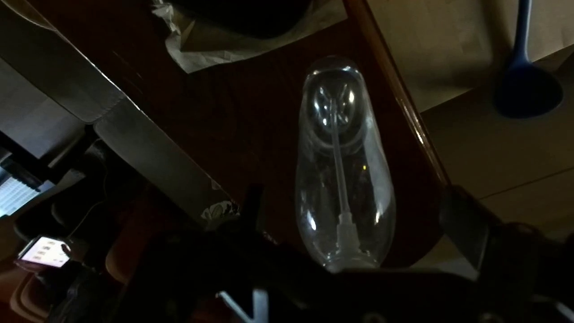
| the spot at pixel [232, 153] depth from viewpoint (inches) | 16.3 |
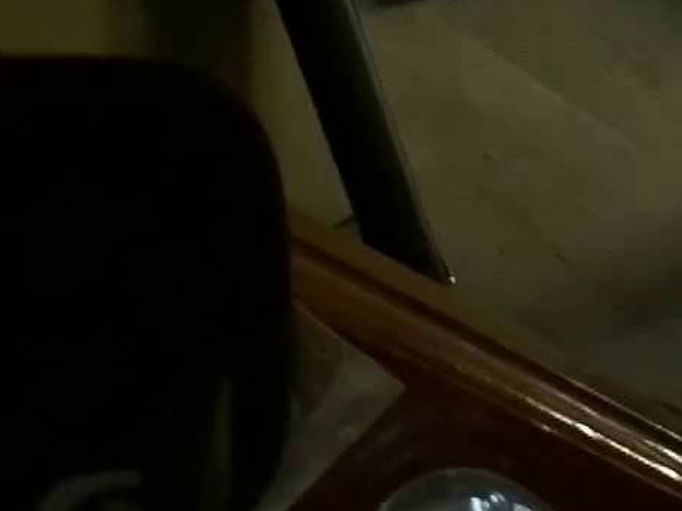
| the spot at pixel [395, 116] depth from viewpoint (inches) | 18.3 |
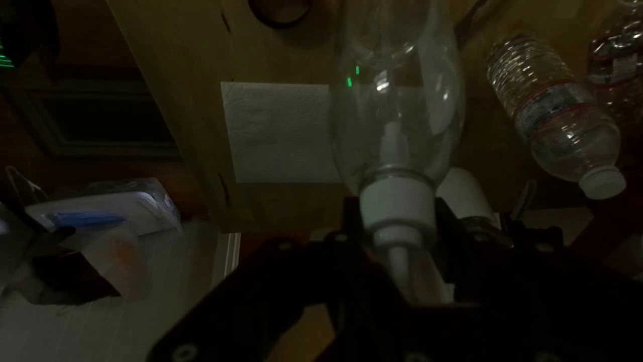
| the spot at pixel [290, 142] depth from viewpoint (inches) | 19.4 |
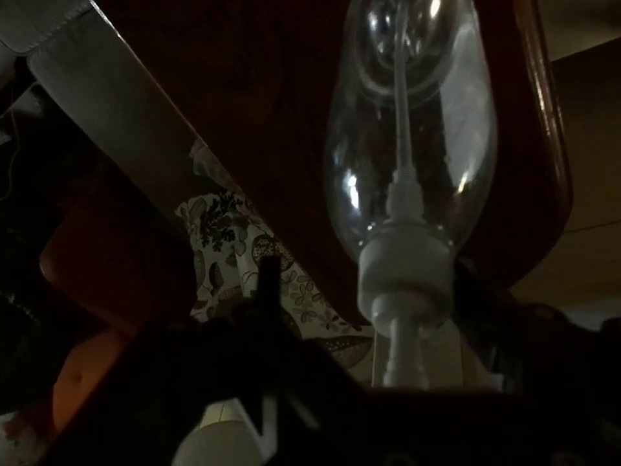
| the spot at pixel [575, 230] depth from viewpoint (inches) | 31.0 |
